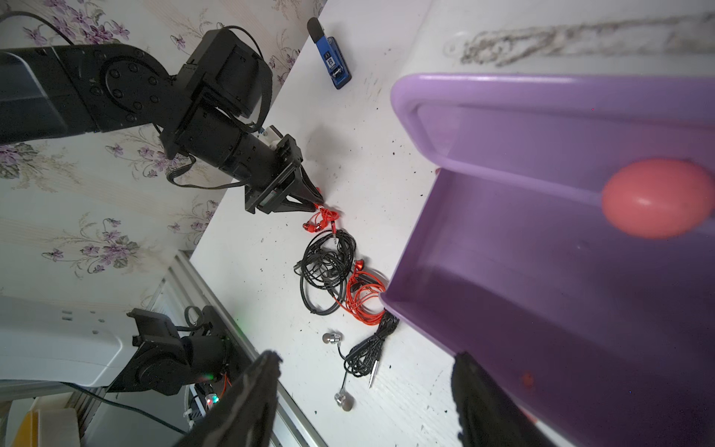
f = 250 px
### Check whether the distance from the camera to point (489,29) is below 5 centimeters.
nope

### How much larger is the depth of point (634,332) than that of point (464,402)? (in cm)
5.8 centimeters

### Is point (360,232) more than 21 centimeters from where the picture was taken?
yep

### Estimate the true distance between point (463,355) and point (634,332). (in cm)
13.4 centimeters

### Under 5 centimeters from the camera, point (463,355)?
nope

### Looking at this photo, what's the depth of point (523,329)? (in cm)
17.5 centimeters

